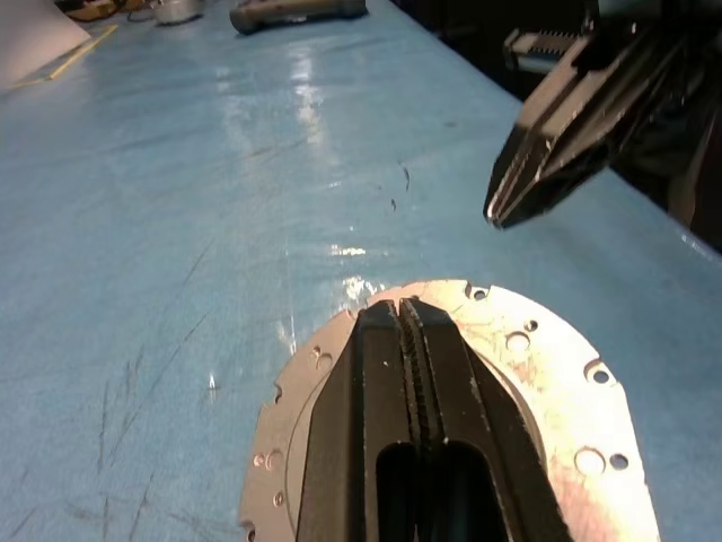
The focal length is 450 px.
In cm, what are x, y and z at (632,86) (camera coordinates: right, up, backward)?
(8.2, 5.8, -13.3)

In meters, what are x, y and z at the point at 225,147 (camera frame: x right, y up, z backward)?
(-0.115, 0.109, -0.373)

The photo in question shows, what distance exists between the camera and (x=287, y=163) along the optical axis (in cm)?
33.4

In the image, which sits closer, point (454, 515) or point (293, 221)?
point (454, 515)

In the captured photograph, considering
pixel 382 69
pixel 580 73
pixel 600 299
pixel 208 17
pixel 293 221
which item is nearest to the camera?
pixel 580 73

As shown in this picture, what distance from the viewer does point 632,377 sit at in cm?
16.4

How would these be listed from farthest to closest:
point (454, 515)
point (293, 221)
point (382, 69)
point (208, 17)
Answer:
1. point (208, 17)
2. point (382, 69)
3. point (293, 221)
4. point (454, 515)

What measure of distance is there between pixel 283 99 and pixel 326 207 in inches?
8.29

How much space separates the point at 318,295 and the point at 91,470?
0.117 metres

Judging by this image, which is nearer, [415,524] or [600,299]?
[415,524]

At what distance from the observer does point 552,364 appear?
0.344 feet

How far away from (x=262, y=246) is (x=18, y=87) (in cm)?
63.9

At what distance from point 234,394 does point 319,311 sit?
5.4 centimetres

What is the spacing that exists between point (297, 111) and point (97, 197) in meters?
0.184

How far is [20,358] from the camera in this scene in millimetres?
221

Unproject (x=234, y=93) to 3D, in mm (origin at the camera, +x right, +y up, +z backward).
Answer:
(-136, 196, -472)

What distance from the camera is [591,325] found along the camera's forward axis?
0.184m

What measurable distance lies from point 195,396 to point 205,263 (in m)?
0.092

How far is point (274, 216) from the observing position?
28.2 cm

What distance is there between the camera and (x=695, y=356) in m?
0.166

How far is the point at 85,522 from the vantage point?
0.155 meters

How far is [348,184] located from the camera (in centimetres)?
29.7

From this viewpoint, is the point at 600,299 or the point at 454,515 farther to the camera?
the point at 600,299
